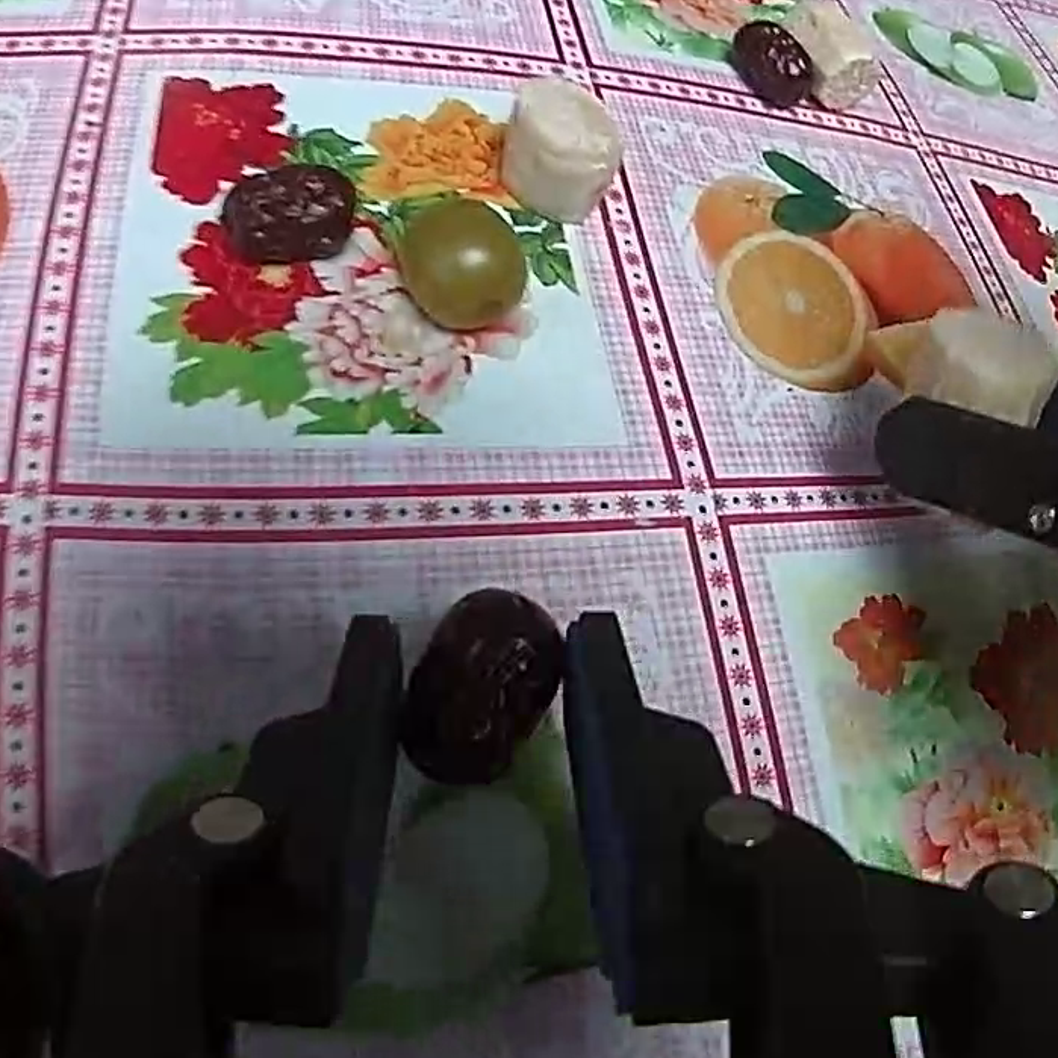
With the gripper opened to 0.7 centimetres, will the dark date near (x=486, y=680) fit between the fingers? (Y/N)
N
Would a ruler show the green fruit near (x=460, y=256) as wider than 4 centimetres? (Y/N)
N
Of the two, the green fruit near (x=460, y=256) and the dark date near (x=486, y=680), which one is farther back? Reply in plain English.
Between the green fruit near (x=460, y=256) and the dark date near (x=486, y=680), the one lying at greater depth is the green fruit.
